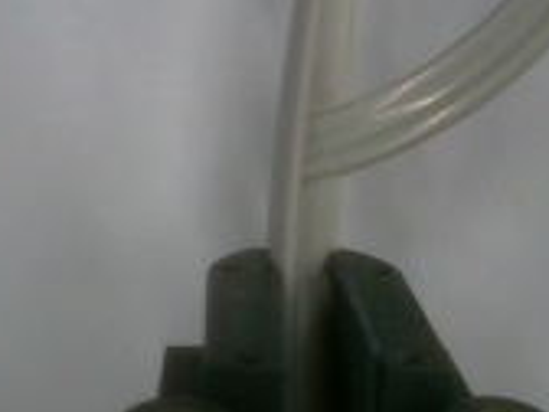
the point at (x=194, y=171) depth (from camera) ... 13.1cm
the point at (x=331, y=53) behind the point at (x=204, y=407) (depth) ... 3.1cm
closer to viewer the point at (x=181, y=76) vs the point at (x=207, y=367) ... the point at (x=207, y=367)
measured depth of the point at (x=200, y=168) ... 13.2cm
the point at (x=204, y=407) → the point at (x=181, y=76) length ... 8.0cm
